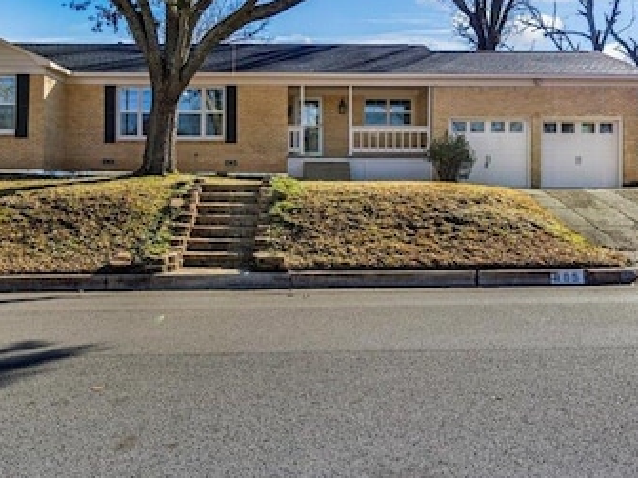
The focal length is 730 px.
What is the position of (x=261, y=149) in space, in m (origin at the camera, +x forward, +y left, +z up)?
(22.66, 1.78, 2.80)

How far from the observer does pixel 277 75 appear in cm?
2232

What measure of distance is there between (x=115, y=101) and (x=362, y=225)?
12342mm

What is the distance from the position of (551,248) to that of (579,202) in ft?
18.1

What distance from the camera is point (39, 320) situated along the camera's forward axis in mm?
7992

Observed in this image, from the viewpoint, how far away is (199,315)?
8.33 metres

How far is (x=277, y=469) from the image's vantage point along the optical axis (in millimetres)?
3837

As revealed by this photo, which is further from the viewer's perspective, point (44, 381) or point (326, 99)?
point (326, 99)

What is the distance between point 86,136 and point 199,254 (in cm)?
1212

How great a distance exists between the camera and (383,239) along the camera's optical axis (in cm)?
1271

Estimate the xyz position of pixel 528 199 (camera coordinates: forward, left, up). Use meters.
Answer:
(16.35, -4.64, 0.90)

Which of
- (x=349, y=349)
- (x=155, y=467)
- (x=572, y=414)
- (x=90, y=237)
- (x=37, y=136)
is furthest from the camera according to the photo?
(x=37, y=136)

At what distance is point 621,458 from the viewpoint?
397 centimetres

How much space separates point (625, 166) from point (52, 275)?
17649 millimetres

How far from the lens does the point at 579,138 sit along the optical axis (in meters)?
22.5

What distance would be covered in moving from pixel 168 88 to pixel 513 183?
11.0 m

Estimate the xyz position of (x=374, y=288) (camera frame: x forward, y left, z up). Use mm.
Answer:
(10850, -807, -717)

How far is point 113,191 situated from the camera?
15.0 m

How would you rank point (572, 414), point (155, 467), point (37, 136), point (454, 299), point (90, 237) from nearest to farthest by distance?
1. point (155, 467)
2. point (572, 414)
3. point (454, 299)
4. point (90, 237)
5. point (37, 136)

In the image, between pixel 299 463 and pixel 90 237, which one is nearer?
pixel 299 463

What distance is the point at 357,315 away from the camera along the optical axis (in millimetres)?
8217

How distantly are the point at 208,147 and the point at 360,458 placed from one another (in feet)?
63.7

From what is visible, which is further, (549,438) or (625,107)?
(625,107)
